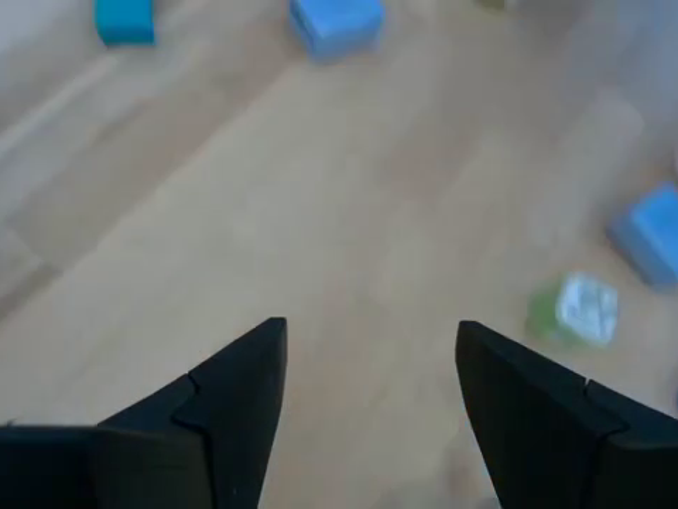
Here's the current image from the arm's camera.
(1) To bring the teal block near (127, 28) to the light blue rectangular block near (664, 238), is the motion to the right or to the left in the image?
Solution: right
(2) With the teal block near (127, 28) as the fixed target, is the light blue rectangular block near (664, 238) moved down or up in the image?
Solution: up
